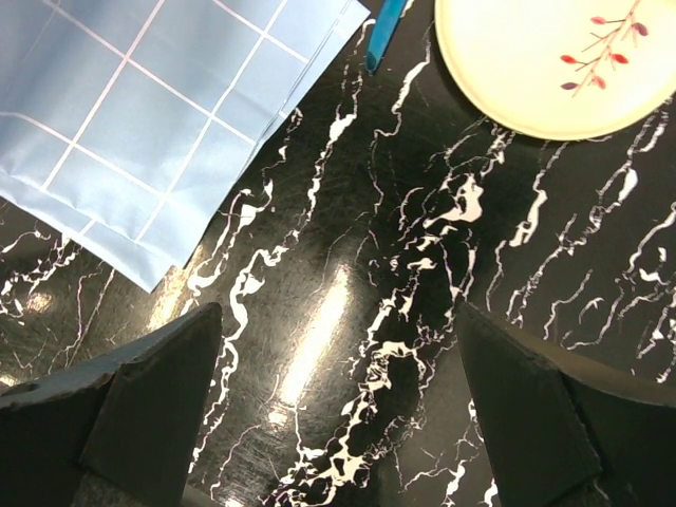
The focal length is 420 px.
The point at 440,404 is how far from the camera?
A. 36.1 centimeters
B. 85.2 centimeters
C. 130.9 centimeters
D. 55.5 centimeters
A.
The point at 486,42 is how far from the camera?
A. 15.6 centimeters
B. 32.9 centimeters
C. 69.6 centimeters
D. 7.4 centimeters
B.
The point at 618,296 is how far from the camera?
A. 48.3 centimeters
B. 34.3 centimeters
B.
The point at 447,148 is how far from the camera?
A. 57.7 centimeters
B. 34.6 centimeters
B.
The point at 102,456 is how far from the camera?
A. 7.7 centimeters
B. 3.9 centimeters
A.
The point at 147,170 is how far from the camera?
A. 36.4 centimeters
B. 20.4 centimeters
A.
